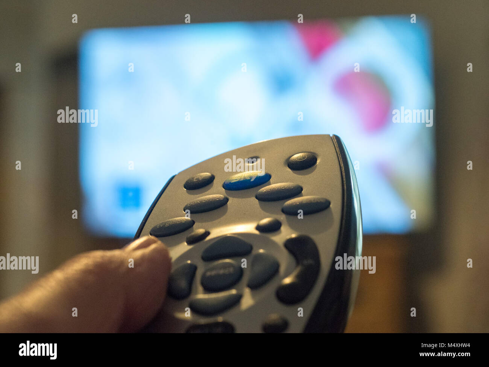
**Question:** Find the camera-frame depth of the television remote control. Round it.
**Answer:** about 15 cm

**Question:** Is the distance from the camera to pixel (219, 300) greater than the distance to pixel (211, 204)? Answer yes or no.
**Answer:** no

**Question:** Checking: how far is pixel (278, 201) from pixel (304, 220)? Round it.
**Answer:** about 1 cm

